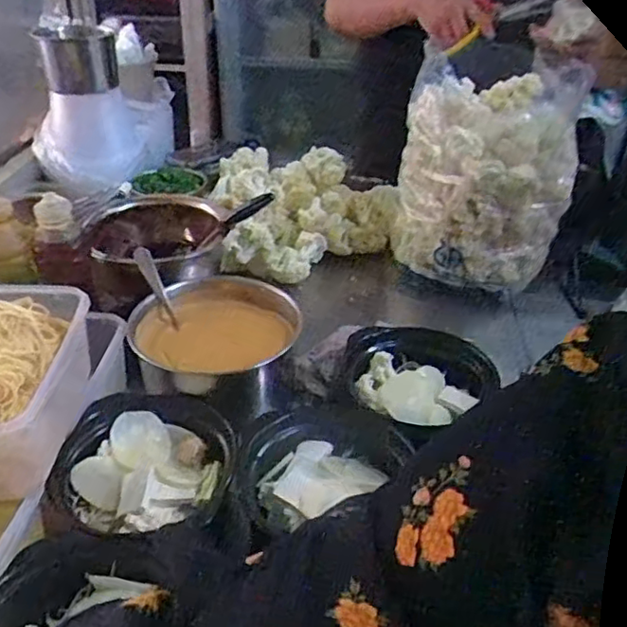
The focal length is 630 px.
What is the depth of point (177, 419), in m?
0.603
